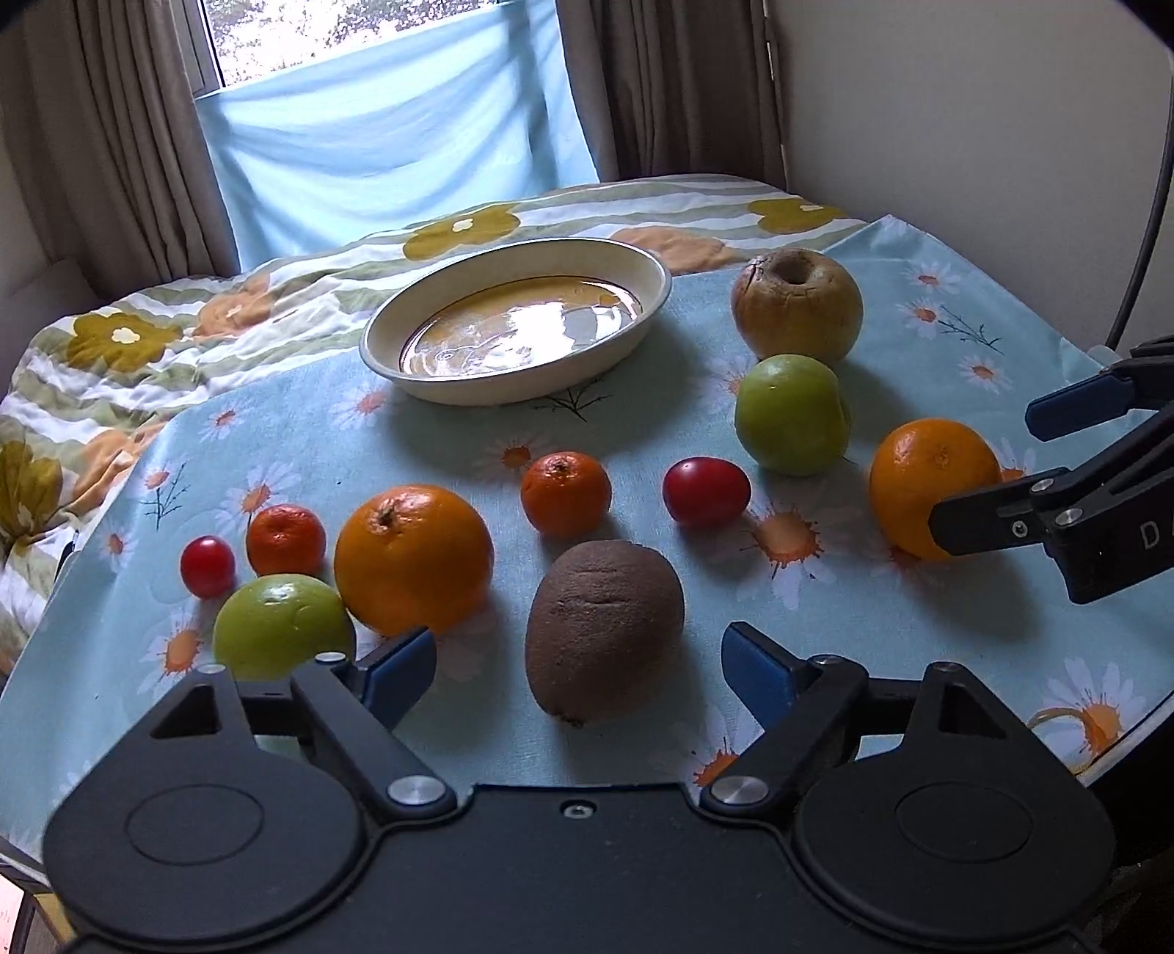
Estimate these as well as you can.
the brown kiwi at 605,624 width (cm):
4.4
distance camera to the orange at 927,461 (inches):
6.6
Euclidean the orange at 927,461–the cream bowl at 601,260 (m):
0.279
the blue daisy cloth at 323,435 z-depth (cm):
30.8
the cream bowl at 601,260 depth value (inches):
14.4
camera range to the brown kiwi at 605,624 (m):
0.155
